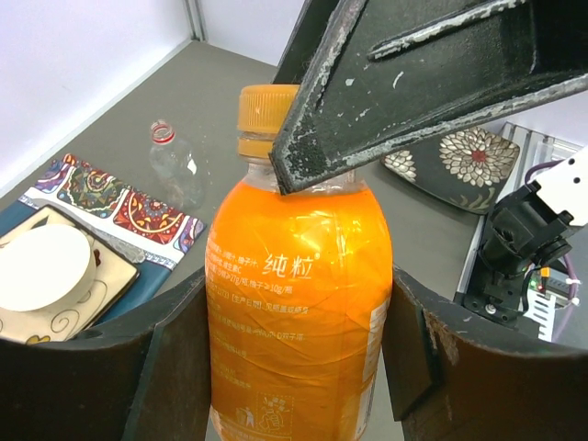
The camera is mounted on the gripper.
In this photo, of point (492, 185) and point (374, 304), the more distant one is point (492, 185).
Of the two, point (276, 49) and point (475, 272), the one nearest the camera is point (475, 272).
A string stretched from point (374, 304) to point (95, 133) would measure 712 mm.
The nearer to the camera, of point (95, 133) and point (491, 257), is point (491, 257).
Point (515, 279) and point (475, 272) sit about 54 mm from each other.
The camera depth at point (515, 279) is 501 mm.
The segment joining point (492, 185) and point (276, 49) has a length of 537 mm.
